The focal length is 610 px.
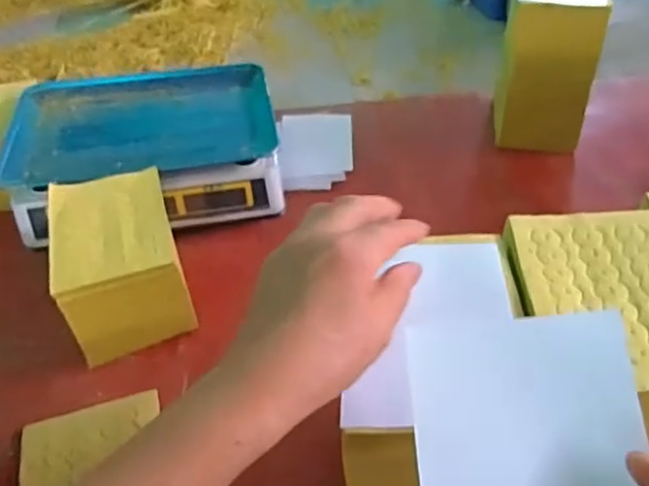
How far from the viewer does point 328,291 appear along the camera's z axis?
0.29 meters

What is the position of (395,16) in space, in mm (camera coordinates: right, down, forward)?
(306, -962, 2574)

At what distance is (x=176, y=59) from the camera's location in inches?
110.12

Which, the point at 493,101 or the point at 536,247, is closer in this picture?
the point at 536,247

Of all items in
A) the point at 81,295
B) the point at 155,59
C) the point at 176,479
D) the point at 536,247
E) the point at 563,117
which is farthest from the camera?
the point at 155,59

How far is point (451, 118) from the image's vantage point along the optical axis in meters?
0.94

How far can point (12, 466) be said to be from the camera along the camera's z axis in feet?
1.90

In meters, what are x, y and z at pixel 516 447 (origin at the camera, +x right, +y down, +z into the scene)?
(0.092, 0.097, 0.284)

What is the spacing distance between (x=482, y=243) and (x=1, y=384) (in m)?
0.51

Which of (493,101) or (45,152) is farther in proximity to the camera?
(493,101)

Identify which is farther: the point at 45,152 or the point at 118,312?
the point at 45,152

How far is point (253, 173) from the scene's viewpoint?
0.76m

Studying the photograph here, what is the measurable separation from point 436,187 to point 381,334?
565mm

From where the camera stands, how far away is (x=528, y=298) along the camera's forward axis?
39.4cm

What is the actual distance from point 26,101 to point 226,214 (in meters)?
0.32

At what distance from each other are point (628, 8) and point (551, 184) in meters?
1.90

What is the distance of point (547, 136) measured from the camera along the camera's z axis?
2.806 feet

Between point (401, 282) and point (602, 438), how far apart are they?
12.7 centimetres

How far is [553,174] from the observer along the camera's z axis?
0.85m

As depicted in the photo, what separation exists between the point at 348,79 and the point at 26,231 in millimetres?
2047

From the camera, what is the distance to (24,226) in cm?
74.2

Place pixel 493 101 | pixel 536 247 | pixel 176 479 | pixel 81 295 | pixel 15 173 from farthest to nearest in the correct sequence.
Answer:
pixel 493 101 > pixel 15 173 > pixel 81 295 > pixel 536 247 > pixel 176 479

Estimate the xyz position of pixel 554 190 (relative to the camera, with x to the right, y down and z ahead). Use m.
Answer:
(0.322, -0.074, 0.829)
